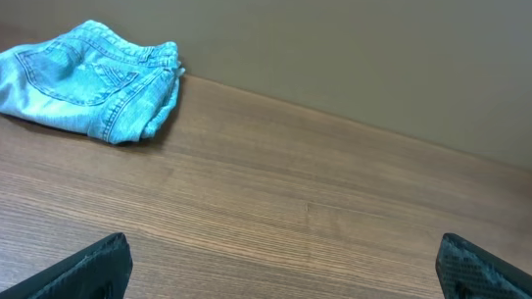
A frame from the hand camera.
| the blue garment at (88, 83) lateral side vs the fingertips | left |
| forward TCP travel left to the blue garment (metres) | 0.336 |
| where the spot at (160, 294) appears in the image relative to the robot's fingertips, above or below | below |
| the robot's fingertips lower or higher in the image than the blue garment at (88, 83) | lower |
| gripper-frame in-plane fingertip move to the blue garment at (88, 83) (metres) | 0.264 left, 0.049 down |
